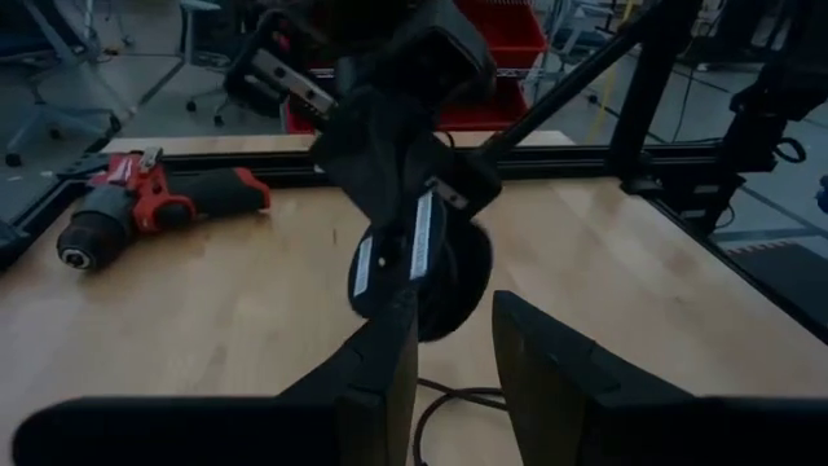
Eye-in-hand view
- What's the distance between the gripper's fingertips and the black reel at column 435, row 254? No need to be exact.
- roughly 7 centimetres
